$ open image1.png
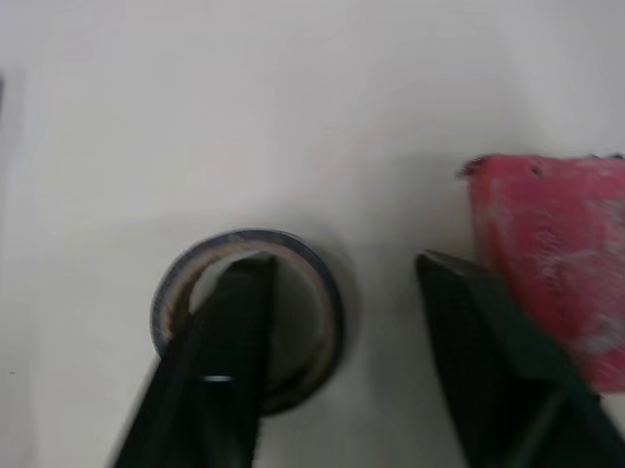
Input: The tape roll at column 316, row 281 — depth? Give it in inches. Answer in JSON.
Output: {"answer_in": 4}
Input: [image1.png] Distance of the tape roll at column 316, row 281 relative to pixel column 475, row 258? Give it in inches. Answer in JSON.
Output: {"answer_in": 2}
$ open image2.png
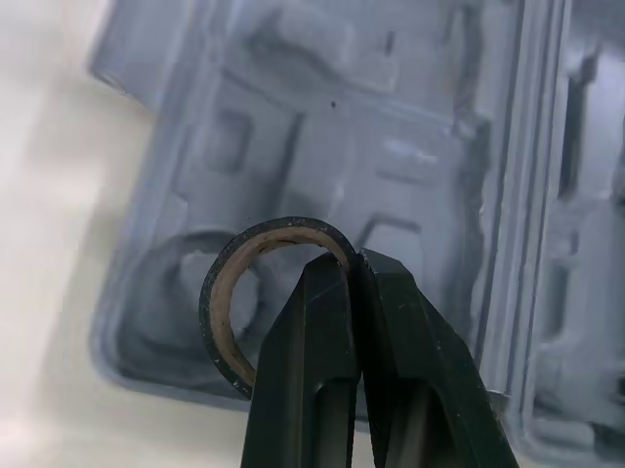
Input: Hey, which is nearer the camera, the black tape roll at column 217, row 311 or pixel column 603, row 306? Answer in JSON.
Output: {"answer": "black tape roll at column 217, row 311"}
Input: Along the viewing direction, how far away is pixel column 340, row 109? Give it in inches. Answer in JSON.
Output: {"answer_in": 6}
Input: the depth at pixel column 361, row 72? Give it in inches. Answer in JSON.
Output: {"answer_in": 6}
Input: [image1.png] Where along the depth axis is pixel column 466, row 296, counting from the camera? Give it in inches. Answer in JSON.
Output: {"answer_in": 3}
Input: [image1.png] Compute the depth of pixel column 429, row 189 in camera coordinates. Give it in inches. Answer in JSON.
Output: {"answer_in": 4}
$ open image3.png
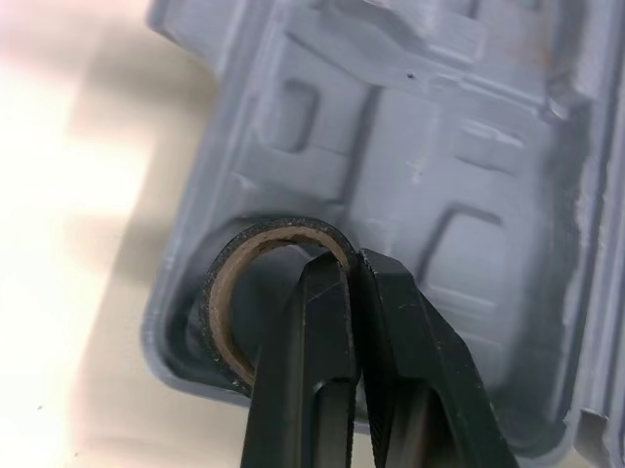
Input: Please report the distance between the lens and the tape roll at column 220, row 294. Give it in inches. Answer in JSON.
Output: {"answer_in": 3}
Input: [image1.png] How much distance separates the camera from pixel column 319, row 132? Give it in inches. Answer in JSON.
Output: {"answer_in": 5}
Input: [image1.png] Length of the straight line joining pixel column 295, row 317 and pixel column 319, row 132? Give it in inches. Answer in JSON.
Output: {"answer_in": 2}
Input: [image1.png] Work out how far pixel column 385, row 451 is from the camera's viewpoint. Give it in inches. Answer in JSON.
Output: {"answer_in": 3}
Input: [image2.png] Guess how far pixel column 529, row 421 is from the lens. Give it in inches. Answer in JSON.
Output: {"answer_in": 5}
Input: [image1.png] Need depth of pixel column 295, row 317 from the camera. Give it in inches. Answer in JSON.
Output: {"answer_in": 4}
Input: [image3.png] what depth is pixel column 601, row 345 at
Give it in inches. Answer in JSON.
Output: {"answer_in": 4}
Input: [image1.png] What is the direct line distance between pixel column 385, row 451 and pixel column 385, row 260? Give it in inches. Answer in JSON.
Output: {"answer_in": 2}
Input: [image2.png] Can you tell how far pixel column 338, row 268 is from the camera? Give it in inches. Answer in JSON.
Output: {"answer_in": 3}
